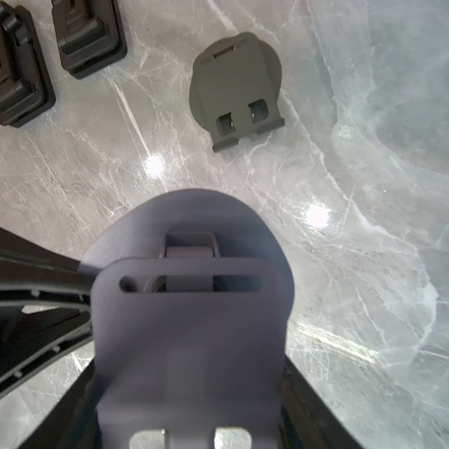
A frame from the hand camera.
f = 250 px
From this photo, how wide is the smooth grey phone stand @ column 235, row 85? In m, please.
That'd be about 0.087 m.
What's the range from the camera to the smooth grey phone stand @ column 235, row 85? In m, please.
Around 0.216 m.
